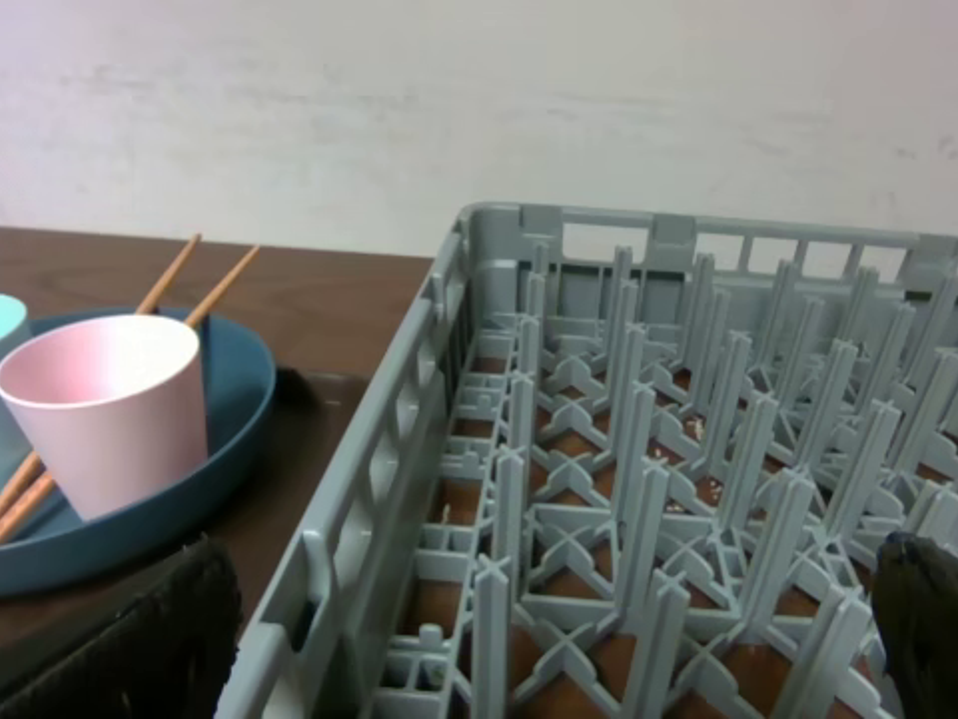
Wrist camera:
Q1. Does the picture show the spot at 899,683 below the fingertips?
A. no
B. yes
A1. B

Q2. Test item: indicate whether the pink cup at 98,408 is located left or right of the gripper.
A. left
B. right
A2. A

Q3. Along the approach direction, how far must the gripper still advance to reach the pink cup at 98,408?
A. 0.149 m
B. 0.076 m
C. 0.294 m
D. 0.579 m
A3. A

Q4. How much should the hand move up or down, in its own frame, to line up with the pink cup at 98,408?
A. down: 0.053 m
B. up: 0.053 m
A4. A

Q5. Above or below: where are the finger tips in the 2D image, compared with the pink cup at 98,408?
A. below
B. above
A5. A

